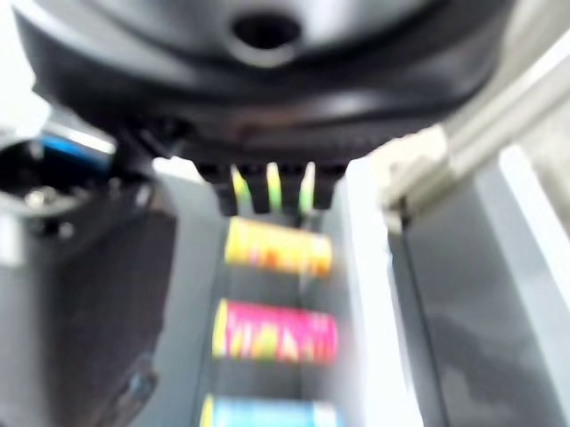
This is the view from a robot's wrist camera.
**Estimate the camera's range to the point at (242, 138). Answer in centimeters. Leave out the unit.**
6.3

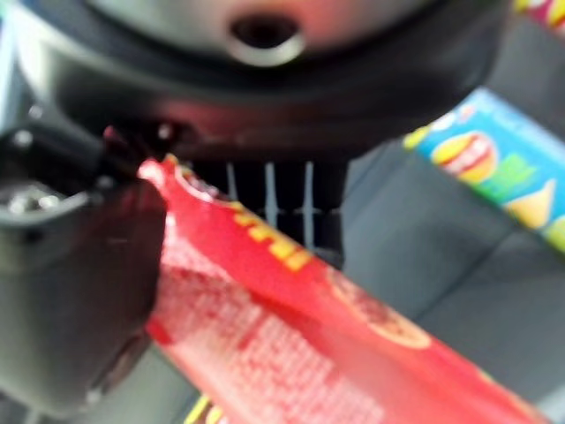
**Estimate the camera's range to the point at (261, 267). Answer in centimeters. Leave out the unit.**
8.4

